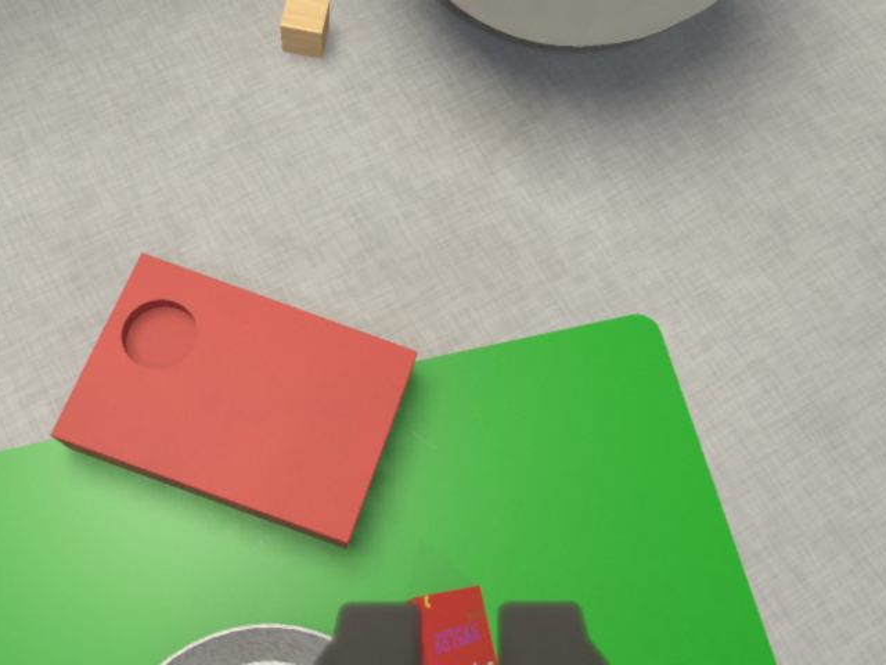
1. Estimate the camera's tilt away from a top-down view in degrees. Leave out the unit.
20
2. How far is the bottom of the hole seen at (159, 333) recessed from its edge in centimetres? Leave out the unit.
1.1
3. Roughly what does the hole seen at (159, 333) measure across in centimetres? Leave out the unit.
3.7
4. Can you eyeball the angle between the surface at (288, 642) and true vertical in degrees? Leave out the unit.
51
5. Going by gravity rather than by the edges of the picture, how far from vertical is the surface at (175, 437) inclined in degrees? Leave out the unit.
90
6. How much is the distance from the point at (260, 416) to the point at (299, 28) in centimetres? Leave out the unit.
23.3
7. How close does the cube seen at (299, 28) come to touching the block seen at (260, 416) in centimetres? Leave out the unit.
16.2
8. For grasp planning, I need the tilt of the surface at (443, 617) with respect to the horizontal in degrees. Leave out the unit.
58
